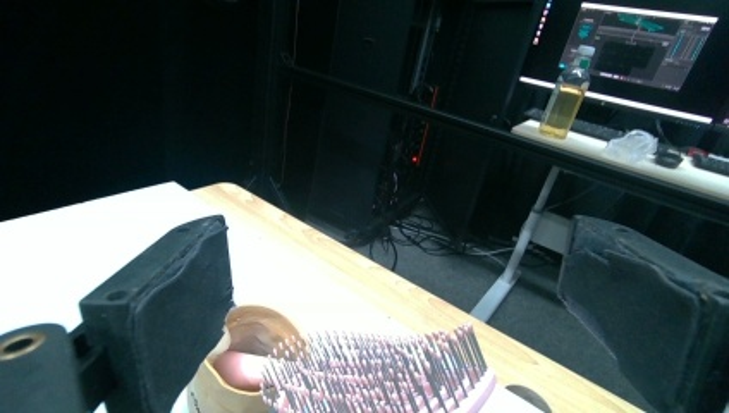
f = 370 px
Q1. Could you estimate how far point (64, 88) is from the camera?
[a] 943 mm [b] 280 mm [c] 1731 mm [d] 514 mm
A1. a

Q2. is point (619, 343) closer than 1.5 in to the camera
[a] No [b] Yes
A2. a

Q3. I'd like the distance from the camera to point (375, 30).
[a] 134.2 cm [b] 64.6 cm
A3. a

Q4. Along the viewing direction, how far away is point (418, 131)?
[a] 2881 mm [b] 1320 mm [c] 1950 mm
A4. c

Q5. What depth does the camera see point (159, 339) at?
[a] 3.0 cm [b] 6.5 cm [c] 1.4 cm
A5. b

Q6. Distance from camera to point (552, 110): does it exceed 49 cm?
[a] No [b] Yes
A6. b

